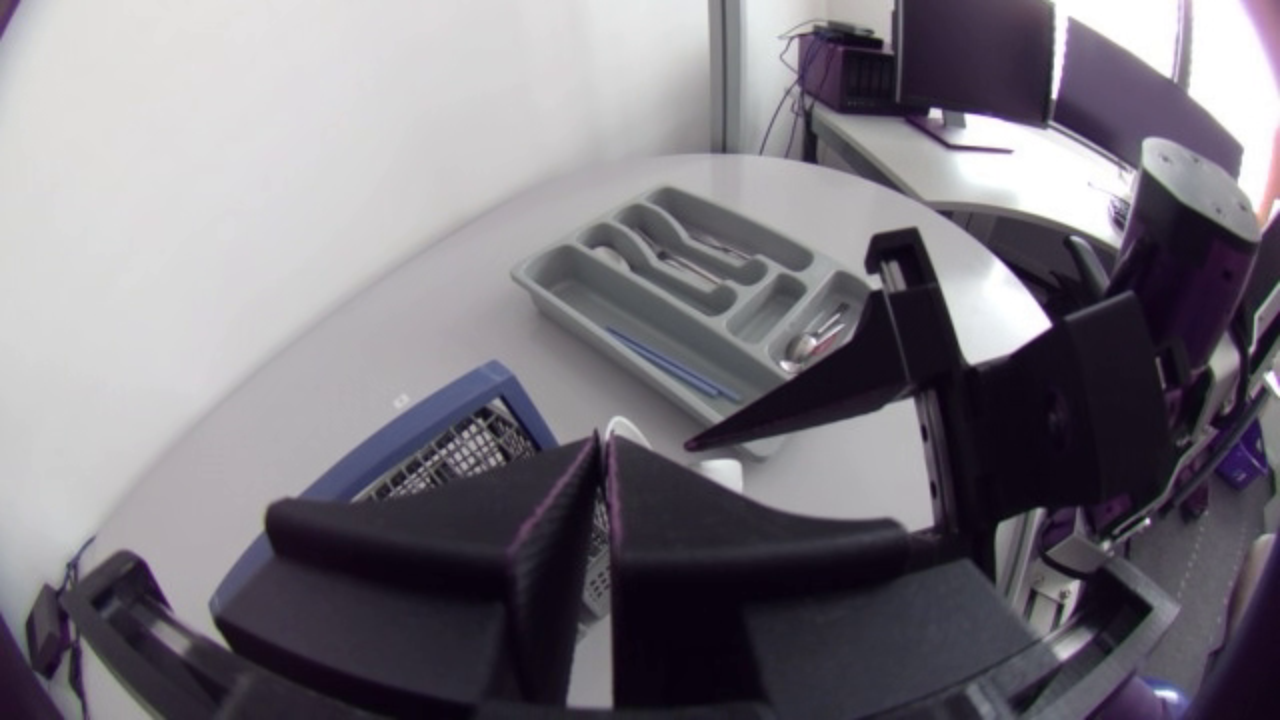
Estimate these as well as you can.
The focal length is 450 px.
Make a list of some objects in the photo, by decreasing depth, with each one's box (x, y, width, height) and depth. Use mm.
black desktop computer: [798, 30, 130, 86], 966 mm
white desk: [84, 156, 964, 482], 583 mm
gray cutlery tray: [510, 188, 360, 238], 521 mm
metal spoon: [778, 302, 72, 72], 456 mm

